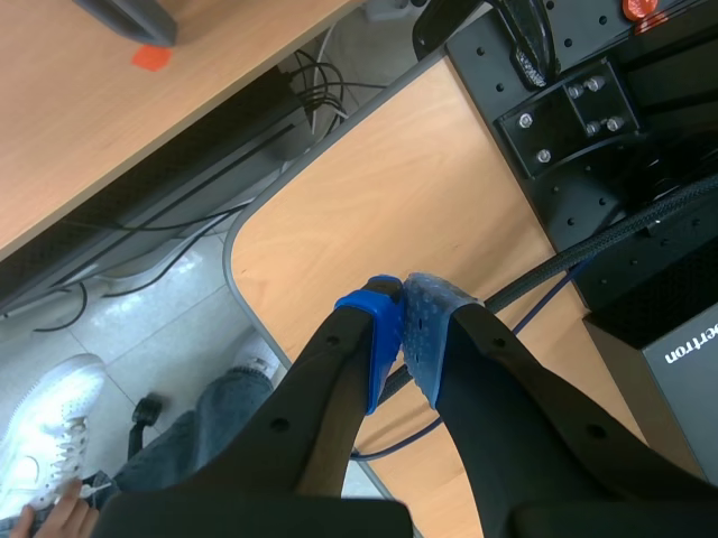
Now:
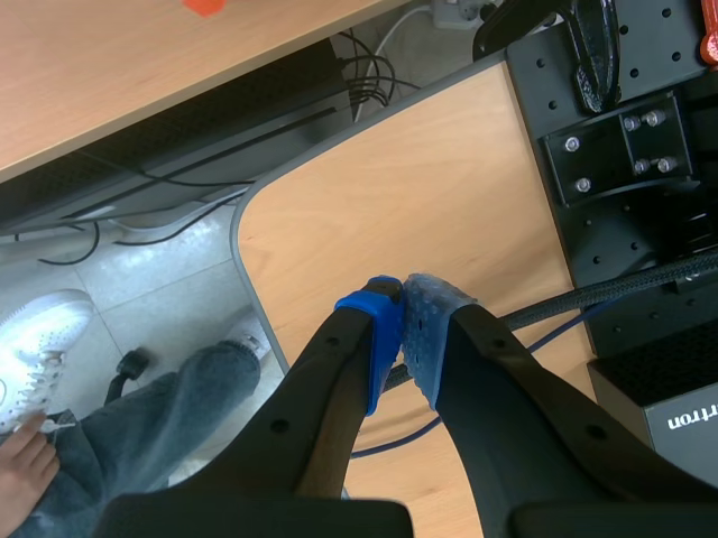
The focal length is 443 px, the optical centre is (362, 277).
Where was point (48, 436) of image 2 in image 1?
[88, 501]
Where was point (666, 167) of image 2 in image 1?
[615, 126]
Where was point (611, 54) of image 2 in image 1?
[543, 30]
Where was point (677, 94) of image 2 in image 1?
[610, 59]
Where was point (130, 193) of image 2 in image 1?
[112, 248]
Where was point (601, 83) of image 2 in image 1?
[540, 58]
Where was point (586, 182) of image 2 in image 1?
[545, 152]
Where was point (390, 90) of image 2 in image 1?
[340, 92]
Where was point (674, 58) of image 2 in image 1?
[601, 22]
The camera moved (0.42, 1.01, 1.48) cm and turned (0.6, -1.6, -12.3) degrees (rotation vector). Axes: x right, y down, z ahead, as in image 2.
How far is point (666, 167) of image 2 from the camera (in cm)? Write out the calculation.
Match in image 1: (615, 126)
Lens distortion: small
Corrected for the turn = (615, 126) rotated by (-0.6, 1.6, 12.3) degrees = (657, 188)
Parallax in y = 188 - 167 = 21 px
Pixels from centre = 188 - 277 = -89 px
Depth = (focal length · move down - pixels from centre · move ahead) / parallax = (443 · 1.01 - (-89) · 1.48) / 21 = (447.43 - (-131.72)) / 21 = 579.15 / 21 = 27.6 cm
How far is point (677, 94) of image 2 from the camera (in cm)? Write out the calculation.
Match in image 1: (610, 59)
Lens distortion: small
Corrected for the turn = (610, 59) rotated by (-0.6, 1.6, 12.3) degrees = (666, 121)
Parallax in y = 121 - 94 = 27 px
Pixels from centre = 121 - 277 = -156 px
Depth = (focal length · move down - pixels from centre · move ahead) / parallax = (443 · 1.01 - (-156) · 1.48) / 27 = (447.43 - (-230.88)) / 27 = 678.31 / 27 = 25.1 cm
